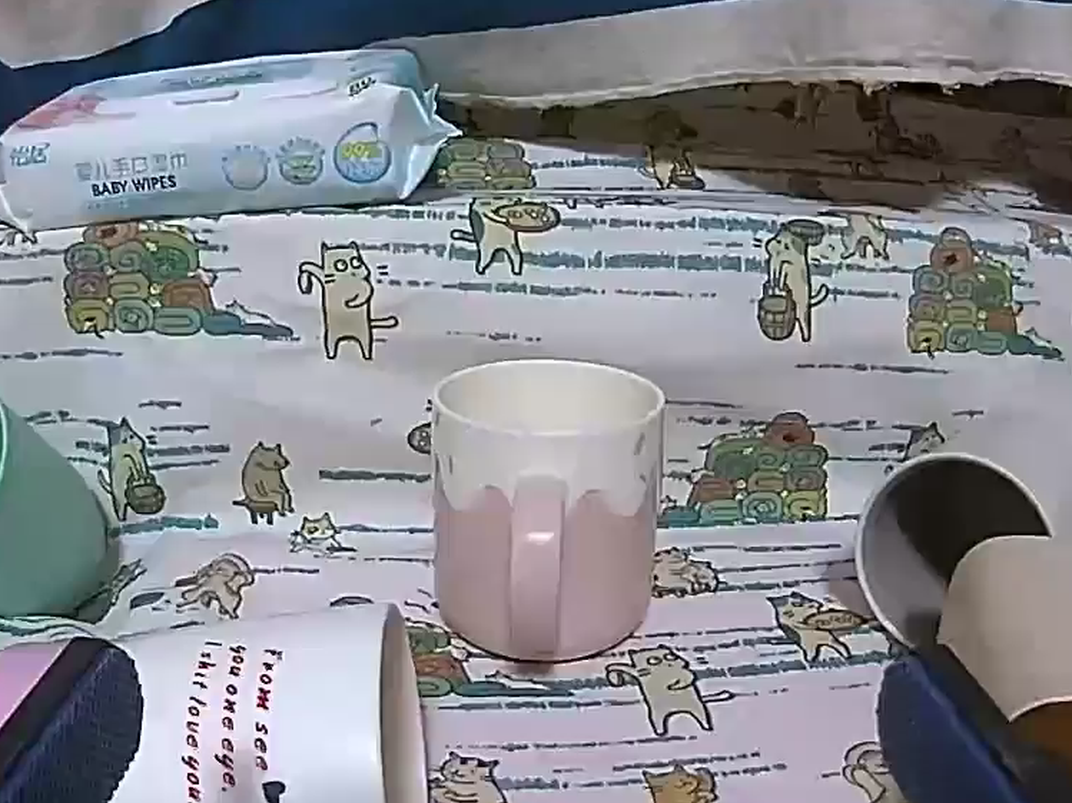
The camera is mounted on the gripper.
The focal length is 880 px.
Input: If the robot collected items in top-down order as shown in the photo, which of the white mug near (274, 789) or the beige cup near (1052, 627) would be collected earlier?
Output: the beige cup
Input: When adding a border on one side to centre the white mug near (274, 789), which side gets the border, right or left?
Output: left
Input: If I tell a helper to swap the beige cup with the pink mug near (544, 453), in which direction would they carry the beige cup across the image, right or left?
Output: left
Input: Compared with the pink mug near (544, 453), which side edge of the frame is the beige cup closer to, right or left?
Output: right
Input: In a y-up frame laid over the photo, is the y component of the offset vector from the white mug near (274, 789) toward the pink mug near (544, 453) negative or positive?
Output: positive
